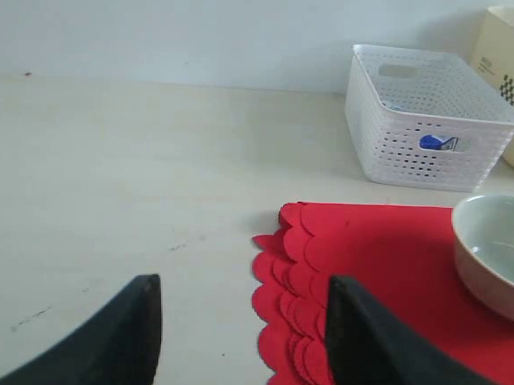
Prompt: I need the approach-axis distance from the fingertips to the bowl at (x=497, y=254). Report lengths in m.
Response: 0.24 metres ahead.

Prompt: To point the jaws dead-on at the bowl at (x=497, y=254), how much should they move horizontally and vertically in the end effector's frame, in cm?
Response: Go 22 centimetres right and 12 centimetres down.

